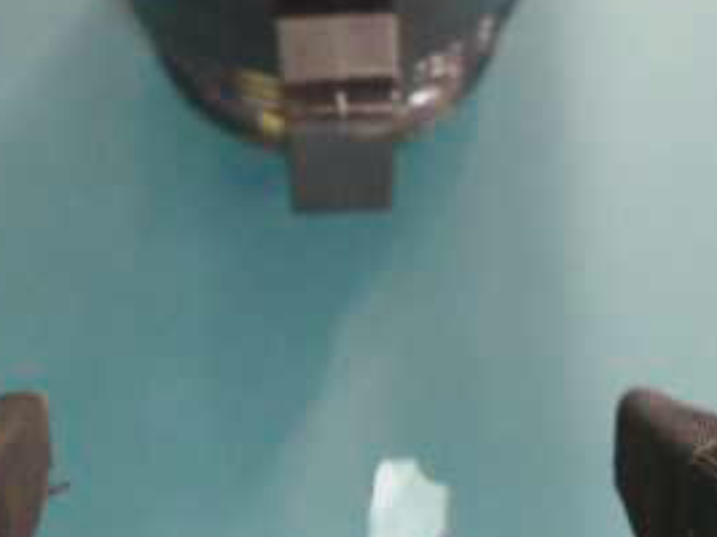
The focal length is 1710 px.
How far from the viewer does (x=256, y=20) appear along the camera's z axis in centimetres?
25.4

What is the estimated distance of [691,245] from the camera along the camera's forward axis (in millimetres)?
298

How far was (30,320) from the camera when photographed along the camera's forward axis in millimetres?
292

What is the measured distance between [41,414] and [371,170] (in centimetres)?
9.8

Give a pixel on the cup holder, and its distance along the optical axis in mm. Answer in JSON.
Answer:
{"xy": [312, 12], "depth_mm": 243}

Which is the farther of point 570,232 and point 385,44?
point 570,232

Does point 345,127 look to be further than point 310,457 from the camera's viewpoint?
No

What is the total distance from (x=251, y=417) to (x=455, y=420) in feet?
0.112

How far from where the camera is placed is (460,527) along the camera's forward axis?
278 mm

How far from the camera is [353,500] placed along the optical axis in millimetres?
280

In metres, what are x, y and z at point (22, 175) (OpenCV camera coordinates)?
(-0.059, -0.016, 0.302)

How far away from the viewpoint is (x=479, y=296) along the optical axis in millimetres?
294

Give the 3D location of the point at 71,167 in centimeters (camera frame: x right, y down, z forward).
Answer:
(-5.1, -1.8, 30.3)

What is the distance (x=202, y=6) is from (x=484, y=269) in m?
0.070

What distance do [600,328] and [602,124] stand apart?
0.039m

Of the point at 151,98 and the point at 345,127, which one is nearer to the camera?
the point at 345,127

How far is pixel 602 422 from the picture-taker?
0.936 ft

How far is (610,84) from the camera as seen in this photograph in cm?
31.0
